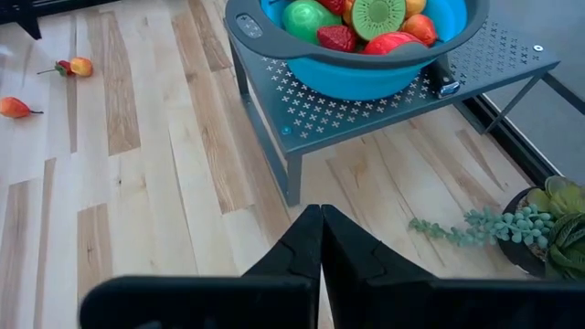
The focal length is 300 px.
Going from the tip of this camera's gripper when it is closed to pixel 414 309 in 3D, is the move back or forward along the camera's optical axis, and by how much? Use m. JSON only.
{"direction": "back", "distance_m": 0.069}

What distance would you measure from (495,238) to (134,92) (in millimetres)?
568

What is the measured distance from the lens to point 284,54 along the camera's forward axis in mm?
210

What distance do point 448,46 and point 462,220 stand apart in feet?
0.813

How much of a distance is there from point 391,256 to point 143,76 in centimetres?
55.6

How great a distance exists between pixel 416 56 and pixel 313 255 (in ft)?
0.613

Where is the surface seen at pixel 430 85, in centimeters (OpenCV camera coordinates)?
(14.1, -8.2, 30.4)

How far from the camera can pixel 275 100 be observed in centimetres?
29.7

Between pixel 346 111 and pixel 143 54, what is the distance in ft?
1.444

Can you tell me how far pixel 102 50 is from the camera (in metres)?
0.547

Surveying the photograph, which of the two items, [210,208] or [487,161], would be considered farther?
[487,161]

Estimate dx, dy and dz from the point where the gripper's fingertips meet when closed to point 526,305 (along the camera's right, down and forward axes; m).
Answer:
(0.018, -0.002, -0.074)

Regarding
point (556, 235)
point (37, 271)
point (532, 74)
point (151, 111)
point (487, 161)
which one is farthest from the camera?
point (151, 111)

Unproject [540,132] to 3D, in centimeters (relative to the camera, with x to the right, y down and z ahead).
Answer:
(127.8, -16.9, 152.1)

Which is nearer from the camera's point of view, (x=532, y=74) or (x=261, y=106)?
(x=261, y=106)

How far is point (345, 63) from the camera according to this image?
0.704 ft

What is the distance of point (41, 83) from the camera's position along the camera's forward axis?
50.5 cm

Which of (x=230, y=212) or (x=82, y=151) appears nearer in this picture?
(x=230, y=212)

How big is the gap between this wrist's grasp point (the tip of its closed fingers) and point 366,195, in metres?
0.298

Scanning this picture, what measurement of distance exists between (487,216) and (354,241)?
0.312m

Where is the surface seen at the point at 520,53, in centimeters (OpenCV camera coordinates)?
(25.2, -12.5, 32.6)

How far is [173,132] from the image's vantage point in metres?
0.448

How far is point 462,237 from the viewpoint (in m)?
0.347

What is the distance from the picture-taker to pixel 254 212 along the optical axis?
1.255 ft

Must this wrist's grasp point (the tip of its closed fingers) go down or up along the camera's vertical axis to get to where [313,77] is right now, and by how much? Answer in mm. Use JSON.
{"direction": "up", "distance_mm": 96}

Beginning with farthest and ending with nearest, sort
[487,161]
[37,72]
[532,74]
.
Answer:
1. [37,72]
2. [487,161]
3. [532,74]

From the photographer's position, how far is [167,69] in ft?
1.705
